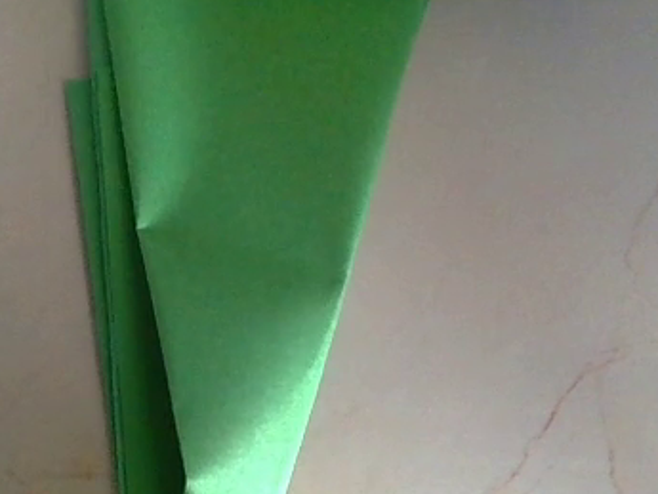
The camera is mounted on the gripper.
Q: Distance of the paper plane located at <233, 191> relative to the spot at pixel <401, 145>? Use meters. Digits only.
A: 0.03
Q: What distance is there between the spot at pixel <41, 344> and the spot at pixel <138, 336>? Use meters. Digits only.
A: 0.01
Q: The spot at pixel <10, 67> is how far from the camera? Use meters. Digits only.
A: 0.07
Q: Checking: how far is the paper plane located at <233, 191> from my camera right now? Use meters. Digits only.
A: 0.09
Q: What distance separates the spot at pixel <27, 69> from the camera? Use meters. Digits only.
A: 0.07
